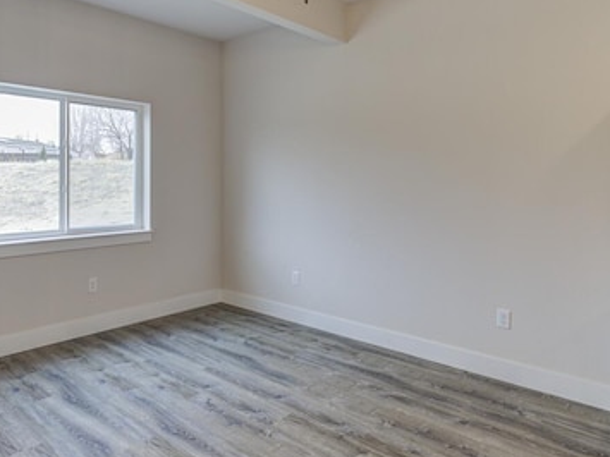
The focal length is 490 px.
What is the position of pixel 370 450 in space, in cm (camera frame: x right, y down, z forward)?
(30, 108, 256)

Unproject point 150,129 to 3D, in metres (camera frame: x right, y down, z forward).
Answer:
(-1.45, -0.92, 4.32)

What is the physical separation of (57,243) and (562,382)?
362cm

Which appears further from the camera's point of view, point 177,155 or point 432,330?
point 177,155

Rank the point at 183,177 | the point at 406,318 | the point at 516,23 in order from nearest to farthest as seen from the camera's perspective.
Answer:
the point at 516,23, the point at 406,318, the point at 183,177

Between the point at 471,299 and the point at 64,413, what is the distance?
2.71 m

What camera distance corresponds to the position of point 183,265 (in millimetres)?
4728

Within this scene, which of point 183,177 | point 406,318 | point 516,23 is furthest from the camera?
point 183,177

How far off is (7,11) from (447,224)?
3542 mm

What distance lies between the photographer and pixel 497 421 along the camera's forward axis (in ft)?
9.72

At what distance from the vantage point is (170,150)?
4.52 meters

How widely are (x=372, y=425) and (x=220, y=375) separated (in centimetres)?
106

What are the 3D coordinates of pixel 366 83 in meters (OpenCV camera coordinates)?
(0.48, -1.18, 3.93)

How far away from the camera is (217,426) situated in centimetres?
268

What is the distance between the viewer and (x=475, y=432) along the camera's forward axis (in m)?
2.83

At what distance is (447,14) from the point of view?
3.49 meters

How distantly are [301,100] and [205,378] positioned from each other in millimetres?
2473

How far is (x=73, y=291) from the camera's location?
12.5 feet

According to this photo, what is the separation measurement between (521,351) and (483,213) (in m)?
0.91

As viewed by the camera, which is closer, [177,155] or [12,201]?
[12,201]

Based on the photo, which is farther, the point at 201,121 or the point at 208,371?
the point at 201,121

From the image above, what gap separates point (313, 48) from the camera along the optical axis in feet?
13.7

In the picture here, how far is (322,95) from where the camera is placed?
418 centimetres
